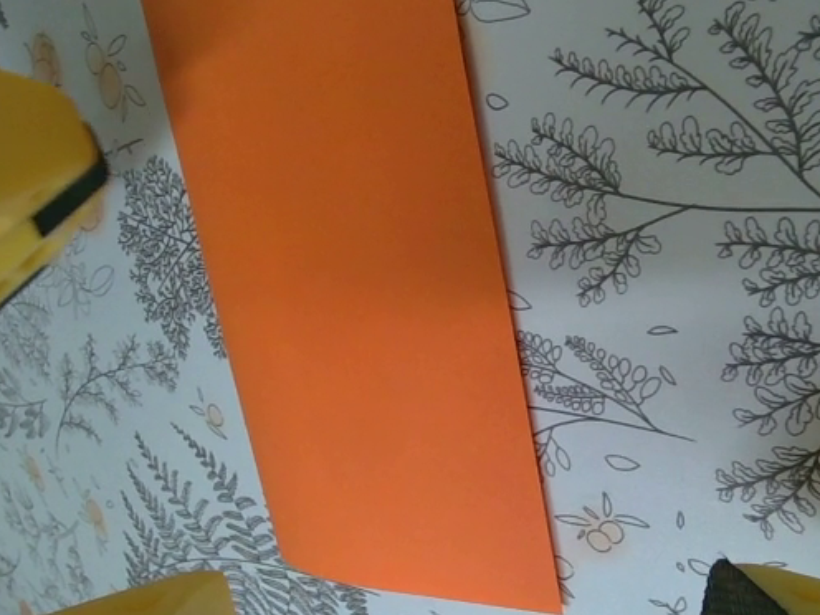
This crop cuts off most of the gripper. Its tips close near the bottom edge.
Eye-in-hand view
What is the separation between the fingertips and the orange sheet at (313, 70)?
11.2cm
